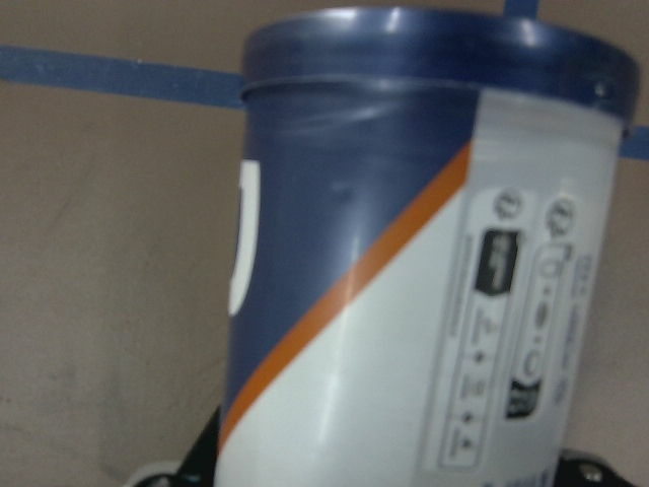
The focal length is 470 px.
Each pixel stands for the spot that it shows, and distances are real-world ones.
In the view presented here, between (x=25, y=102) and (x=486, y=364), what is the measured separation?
14.3cm

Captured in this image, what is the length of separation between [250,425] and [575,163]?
0.232ft

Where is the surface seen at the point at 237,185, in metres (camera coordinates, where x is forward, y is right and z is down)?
(0.142, -0.026, -0.018)

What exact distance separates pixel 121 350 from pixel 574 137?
136mm

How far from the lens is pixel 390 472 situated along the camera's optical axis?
0.076m

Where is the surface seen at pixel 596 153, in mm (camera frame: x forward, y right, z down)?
(78, 45, -15)

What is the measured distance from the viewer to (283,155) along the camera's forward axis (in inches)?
3.06

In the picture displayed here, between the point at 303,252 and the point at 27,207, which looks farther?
the point at 27,207

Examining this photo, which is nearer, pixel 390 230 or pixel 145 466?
pixel 390 230

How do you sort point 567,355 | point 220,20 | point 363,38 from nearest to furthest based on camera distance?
point 363,38
point 567,355
point 220,20

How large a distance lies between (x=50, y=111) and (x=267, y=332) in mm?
105

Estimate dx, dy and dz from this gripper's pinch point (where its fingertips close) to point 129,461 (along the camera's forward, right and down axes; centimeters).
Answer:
(-0.8, -7.6, 1.2)

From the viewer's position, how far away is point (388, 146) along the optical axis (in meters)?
0.070

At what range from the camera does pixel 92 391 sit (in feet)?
0.488

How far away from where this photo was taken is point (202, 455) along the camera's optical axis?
11.7cm

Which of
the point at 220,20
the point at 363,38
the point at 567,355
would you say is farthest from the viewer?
the point at 220,20

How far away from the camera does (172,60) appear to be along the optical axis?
0.137 metres

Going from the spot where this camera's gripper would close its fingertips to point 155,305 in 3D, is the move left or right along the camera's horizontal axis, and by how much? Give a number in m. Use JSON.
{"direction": "left", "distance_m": 0.065}

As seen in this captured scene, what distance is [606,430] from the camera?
154mm

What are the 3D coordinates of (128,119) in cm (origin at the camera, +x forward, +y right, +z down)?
(13.8, -5.8, -3.7)

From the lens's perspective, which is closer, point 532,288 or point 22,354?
point 532,288

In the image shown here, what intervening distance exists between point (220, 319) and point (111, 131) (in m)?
0.065

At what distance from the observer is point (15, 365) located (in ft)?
0.483

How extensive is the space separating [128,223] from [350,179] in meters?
0.095

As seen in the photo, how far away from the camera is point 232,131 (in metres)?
0.140

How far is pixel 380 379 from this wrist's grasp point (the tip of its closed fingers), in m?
0.094
